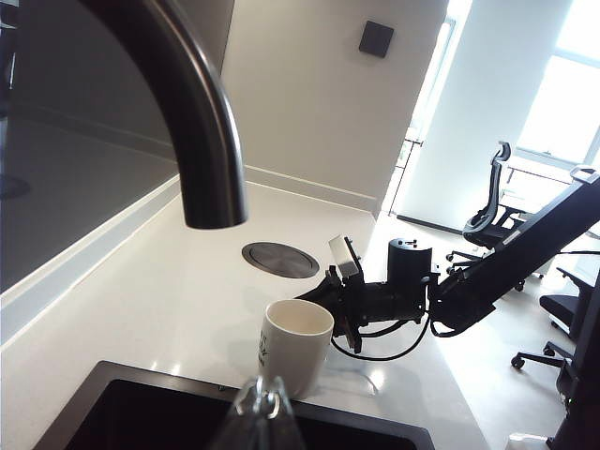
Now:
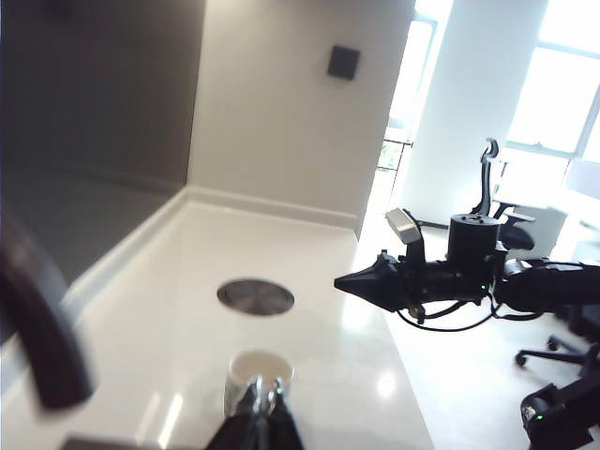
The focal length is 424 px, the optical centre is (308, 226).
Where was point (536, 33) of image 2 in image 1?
[554, 41]
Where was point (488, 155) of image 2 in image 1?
[500, 157]
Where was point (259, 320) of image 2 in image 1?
[283, 280]
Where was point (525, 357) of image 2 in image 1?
[522, 360]
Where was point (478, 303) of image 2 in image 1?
moved
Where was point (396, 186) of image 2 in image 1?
[401, 184]
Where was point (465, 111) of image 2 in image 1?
[477, 114]
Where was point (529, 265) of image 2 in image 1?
moved
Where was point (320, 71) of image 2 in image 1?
[351, 46]
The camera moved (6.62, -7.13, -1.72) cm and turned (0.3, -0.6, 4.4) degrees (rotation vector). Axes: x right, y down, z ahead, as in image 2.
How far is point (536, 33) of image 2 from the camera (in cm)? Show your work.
In image 1: (554, 41)
Lens distortion: small
With the camera's turn undone = (554, 41) rotated by (-0.3, 0.6, -4.4) degrees = (544, 24)
Disparity in y = 24 - 33 = -9 px, too small to triangulate
Depth ≈ 394.0 cm
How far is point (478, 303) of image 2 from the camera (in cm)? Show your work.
In image 1: it moved, so can't triangulate
Depth ≈ 57.2 cm
